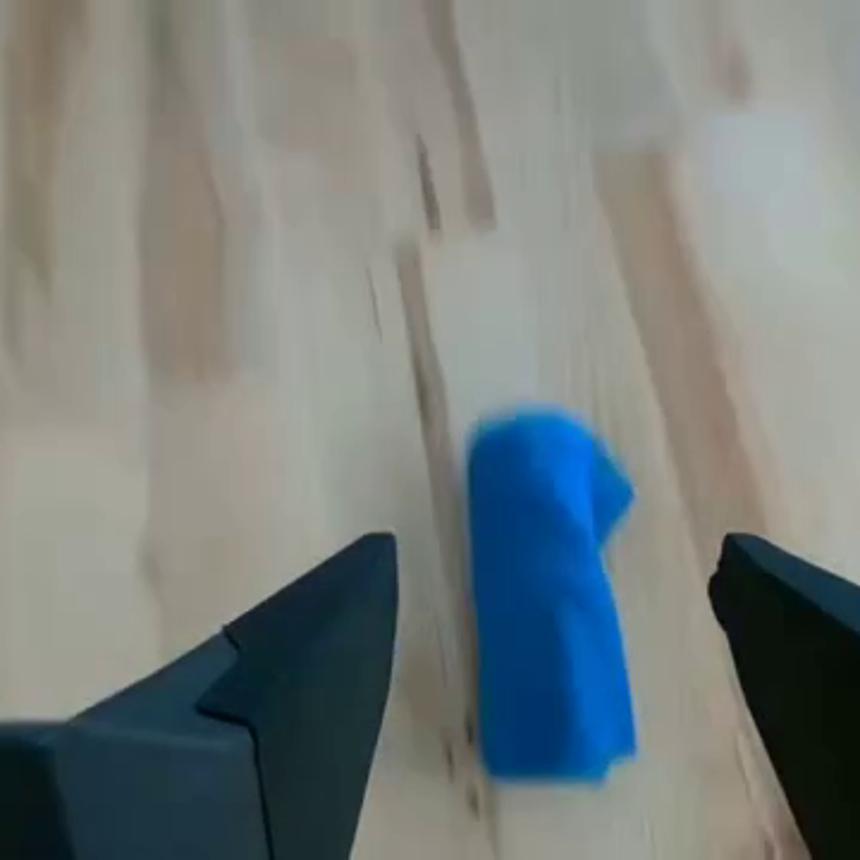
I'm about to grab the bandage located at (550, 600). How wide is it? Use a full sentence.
The real width of the bandage located at (550, 600) is roughly 44 mm.
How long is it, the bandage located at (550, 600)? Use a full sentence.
The estimate for the length of the bandage located at (550, 600) is 109 mm.
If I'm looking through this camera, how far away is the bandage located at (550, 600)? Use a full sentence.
The camera sees the bandage located at (550, 600) at a depth of 223 mm.
